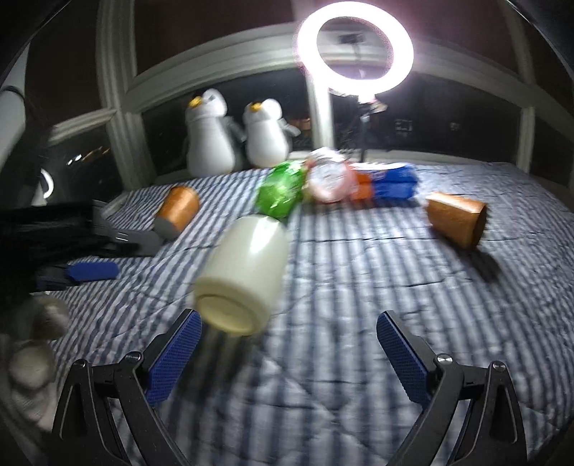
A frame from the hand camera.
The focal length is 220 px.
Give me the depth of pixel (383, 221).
I'd say 32.3 centimeters.

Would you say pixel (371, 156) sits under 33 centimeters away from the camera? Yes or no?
No.

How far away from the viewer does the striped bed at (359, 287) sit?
22.6 centimeters.

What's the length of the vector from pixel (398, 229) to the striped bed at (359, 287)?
Roughly 13.4 centimeters.

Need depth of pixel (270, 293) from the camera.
Depth: 16.2 centimeters.

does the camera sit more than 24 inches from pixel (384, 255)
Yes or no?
No.

